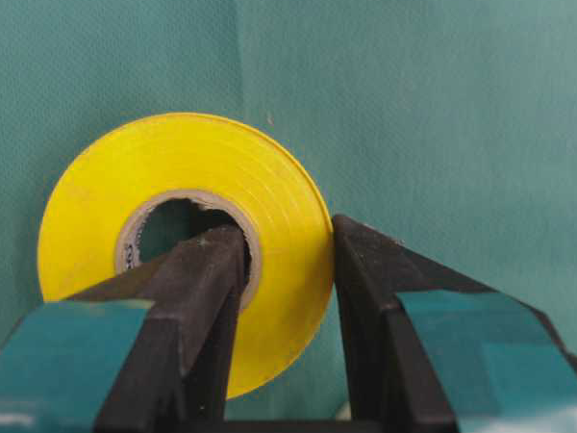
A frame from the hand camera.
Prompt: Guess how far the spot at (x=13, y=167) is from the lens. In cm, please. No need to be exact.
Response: 17 cm.

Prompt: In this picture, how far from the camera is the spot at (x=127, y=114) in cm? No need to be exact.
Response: 17 cm.

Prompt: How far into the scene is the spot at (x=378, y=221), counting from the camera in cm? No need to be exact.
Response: 18 cm.

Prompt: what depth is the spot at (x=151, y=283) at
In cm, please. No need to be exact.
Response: 11 cm.

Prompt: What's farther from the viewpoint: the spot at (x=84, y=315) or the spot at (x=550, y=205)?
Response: The spot at (x=550, y=205).

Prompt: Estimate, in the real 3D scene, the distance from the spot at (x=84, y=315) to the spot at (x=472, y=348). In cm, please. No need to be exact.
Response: 6 cm.

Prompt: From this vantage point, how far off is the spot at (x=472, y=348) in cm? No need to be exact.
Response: 9 cm.

